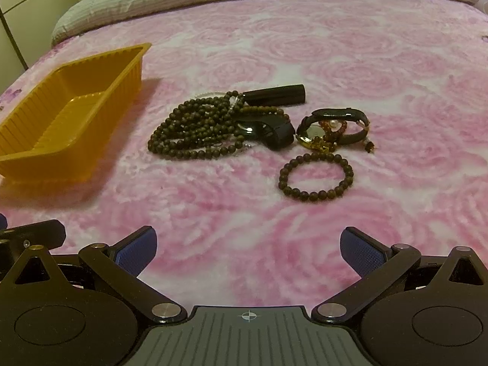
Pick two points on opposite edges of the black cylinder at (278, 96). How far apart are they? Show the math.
Actual size: about 7.6 cm
Edges: (245, 101), (305, 93)
Size in the image = sqrt((305 - 245)^2 + (101 - 93)^2) = 61 px
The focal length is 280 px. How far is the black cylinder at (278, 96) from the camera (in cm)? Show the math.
Distance = focal length * actual size / size in the image = 280 * 7.6 / 61 = 34.9 cm
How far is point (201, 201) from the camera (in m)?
0.241
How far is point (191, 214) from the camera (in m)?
0.230
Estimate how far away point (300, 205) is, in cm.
22.5
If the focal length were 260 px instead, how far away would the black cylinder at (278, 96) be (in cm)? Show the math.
Distance = focal length * actual size / size in the image = 260 * 7.6 / 61 = 32.4 cm
